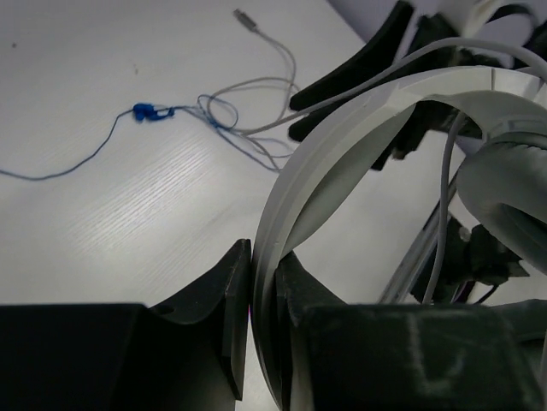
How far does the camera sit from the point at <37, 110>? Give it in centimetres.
Looks like 41.5 cm.
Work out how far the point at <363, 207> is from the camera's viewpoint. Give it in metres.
Estimated at 0.578 m.
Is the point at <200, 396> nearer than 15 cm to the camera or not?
yes
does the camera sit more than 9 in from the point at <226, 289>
no
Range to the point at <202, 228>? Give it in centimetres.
That's 45.4 cm.
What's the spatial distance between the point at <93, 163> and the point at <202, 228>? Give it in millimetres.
That's roughly 161 mm.
